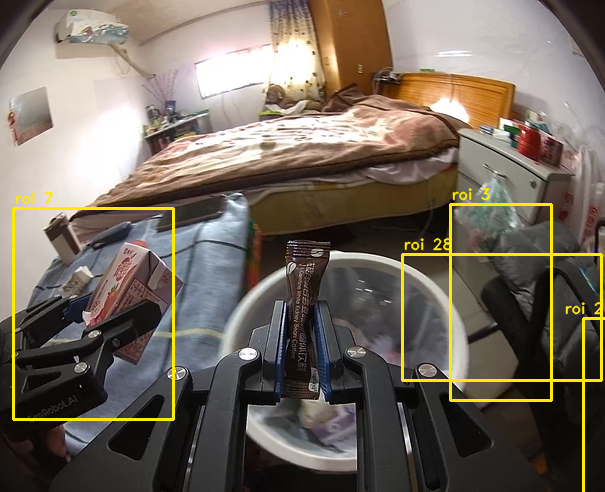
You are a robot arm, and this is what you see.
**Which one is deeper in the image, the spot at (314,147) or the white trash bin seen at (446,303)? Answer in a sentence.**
That's the spot at (314,147).

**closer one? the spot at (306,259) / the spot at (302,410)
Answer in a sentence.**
The spot at (306,259) is closer.

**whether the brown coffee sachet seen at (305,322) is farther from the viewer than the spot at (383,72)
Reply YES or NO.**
NO.

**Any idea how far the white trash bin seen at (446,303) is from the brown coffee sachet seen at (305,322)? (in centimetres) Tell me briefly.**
Looks like 18.1 centimetres.

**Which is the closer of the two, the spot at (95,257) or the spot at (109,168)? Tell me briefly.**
Going with the spot at (95,257).

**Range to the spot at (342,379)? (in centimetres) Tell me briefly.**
Roughly 7.0 centimetres.

